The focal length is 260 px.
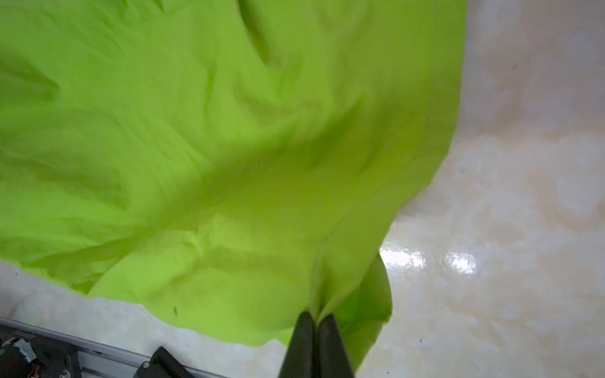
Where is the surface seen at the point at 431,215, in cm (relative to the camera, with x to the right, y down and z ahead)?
(9.8, 1.8, 19.6)

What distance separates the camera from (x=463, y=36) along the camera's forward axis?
0.165 meters

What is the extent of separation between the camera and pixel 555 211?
0.170 meters

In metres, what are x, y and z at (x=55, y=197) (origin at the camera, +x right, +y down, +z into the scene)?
(-0.261, 0.007, 0.291)

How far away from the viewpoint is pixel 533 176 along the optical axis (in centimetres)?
17.0

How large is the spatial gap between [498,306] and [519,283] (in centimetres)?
2.2

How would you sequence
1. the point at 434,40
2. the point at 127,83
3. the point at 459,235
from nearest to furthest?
the point at 434,40
the point at 459,235
the point at 127,83

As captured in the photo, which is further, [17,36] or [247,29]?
[17,36]

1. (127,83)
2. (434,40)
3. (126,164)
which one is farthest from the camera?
(126,164)

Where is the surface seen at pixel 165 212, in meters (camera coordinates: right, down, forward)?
(-0.134, 0.021, 0.268)

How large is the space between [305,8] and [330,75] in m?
0.047

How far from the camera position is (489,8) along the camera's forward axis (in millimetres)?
158

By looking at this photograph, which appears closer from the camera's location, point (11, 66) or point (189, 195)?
point (189, 195)

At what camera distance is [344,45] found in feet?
0.588

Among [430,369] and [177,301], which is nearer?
[430,369]

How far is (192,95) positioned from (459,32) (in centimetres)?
20.6

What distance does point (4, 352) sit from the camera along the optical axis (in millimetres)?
385

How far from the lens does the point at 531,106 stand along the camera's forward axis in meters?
0.162

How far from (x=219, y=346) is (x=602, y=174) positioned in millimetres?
352

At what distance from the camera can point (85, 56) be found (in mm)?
251

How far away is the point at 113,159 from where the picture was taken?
274mm

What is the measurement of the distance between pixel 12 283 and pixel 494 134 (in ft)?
2.034

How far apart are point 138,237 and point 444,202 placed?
0.293m
